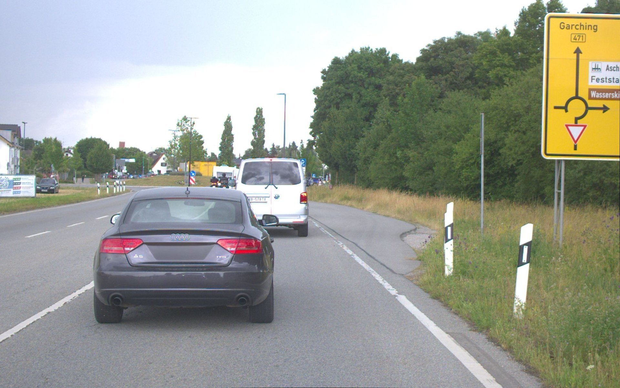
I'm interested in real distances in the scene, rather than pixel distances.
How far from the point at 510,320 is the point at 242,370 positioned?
3.79 m

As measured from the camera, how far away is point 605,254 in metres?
19.4

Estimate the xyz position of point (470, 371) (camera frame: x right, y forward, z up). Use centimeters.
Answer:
(131, 890, -144)

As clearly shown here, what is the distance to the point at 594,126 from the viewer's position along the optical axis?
2225 cm

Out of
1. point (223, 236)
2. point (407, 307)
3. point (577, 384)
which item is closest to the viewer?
point (577, 384)

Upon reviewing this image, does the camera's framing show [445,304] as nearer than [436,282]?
Yes

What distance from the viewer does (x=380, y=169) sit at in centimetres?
7778

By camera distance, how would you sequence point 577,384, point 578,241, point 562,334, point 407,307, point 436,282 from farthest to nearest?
point 578,241
point 436,282
point 407,307
point 562,334
point 577,384

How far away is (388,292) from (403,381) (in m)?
6.53

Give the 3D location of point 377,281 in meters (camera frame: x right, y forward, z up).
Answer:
(1.03, 16.37, -1.34)

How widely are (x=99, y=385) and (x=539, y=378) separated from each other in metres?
3.39

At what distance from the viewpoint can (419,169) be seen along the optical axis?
212 ft

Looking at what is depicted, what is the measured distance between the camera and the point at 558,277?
1742cm

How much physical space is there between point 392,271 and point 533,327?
6868 millimetres

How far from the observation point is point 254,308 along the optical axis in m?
10.5

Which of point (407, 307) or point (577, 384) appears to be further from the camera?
point (407, 307)

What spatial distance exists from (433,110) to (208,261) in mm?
57769

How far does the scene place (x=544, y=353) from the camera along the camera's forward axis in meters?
9.42

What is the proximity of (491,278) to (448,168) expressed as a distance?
45.6 m

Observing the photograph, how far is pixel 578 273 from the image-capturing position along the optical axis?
1761 cm

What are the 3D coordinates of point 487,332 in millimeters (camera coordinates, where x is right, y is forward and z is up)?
(1778, 10988, -1399)

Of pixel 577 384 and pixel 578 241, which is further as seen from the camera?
pixel 578 241

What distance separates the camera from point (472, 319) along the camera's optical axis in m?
12.0
